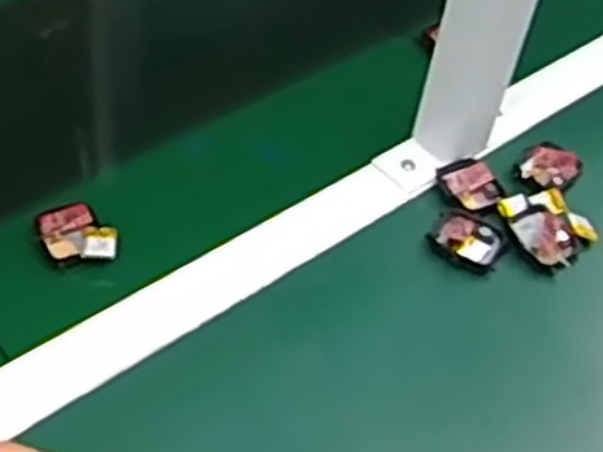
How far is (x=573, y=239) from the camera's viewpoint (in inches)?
24.55

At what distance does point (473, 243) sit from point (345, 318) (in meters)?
0.10

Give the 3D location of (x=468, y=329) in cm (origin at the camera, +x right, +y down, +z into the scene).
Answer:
(10.3, 6.4, 61.1)

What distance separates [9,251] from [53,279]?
3.1cm

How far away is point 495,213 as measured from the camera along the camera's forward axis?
63.2 centimetres

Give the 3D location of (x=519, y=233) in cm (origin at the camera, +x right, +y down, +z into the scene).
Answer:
(14.0, 0.4, 63.4)

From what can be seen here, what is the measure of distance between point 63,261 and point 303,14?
1.562 feet

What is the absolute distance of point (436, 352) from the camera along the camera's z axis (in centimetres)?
60.3

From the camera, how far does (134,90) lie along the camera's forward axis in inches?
40.69

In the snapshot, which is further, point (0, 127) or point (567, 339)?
point (0, 127)

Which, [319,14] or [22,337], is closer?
[22,337]

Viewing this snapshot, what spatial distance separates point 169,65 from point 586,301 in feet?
1.83

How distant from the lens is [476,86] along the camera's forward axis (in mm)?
630

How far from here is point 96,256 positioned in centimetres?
58.6

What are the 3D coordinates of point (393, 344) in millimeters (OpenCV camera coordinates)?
(55, 72, 598)

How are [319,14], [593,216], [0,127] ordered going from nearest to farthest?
[593,216] < [319,14] < [0,127]

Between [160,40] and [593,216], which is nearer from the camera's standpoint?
[593,216]

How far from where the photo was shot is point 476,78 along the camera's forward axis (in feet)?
2.06

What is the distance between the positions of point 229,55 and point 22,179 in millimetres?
436

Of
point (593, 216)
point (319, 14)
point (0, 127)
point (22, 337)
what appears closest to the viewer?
point (22, 337)

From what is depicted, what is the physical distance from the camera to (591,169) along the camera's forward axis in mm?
652

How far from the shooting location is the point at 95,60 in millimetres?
1001

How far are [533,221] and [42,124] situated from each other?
837 millimetres
